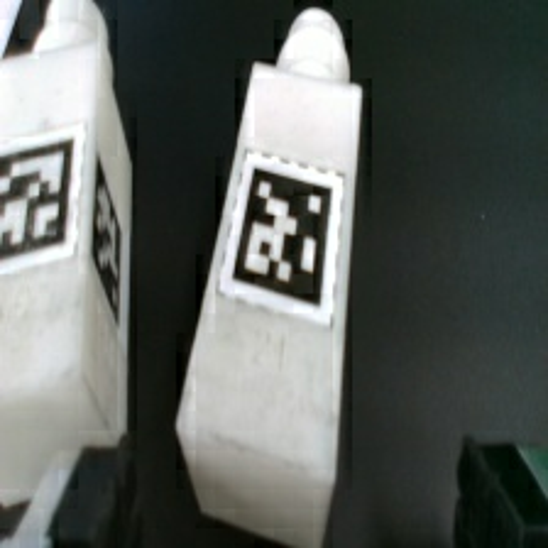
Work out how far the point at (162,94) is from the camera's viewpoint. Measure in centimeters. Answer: 15.0
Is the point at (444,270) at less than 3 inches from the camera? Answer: nope
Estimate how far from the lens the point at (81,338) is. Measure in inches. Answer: 3.2
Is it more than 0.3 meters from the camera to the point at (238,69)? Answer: nope
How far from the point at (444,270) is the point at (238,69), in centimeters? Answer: 8.8
